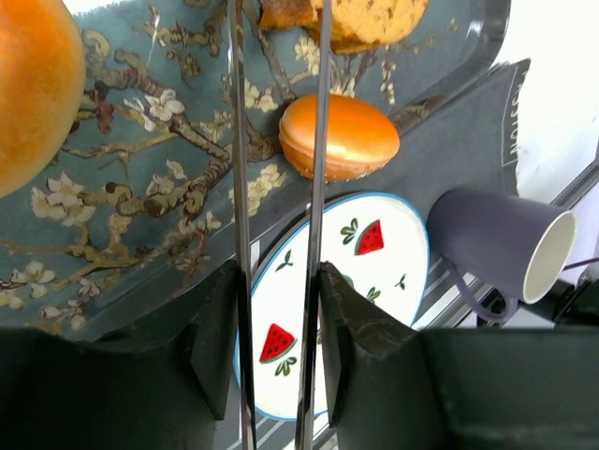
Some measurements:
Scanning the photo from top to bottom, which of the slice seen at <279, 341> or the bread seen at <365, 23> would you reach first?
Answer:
the bread
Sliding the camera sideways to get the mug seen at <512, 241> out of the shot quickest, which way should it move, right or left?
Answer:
left
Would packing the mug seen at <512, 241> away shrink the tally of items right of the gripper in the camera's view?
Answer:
yes
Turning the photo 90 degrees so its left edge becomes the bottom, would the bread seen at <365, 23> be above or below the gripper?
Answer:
above
